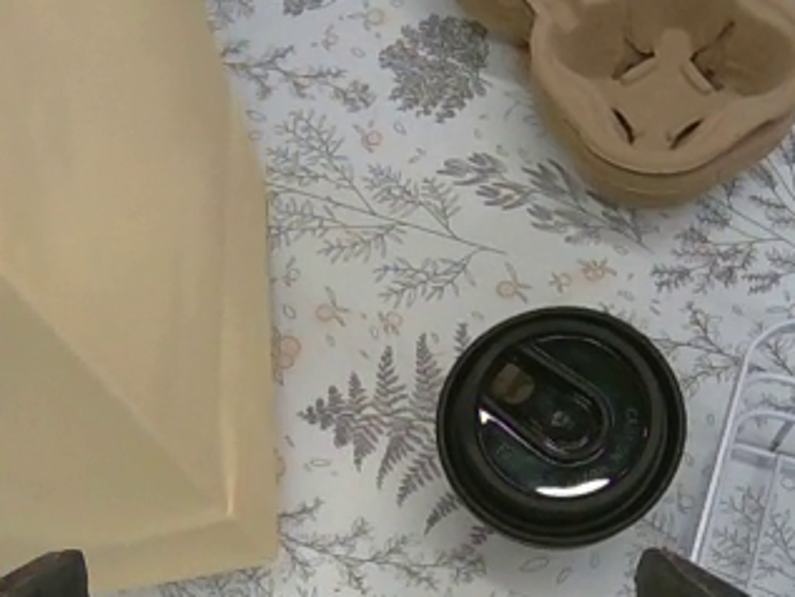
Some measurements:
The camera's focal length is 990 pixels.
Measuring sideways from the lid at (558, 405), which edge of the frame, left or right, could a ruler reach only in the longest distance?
Left.
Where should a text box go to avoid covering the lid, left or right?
Left.
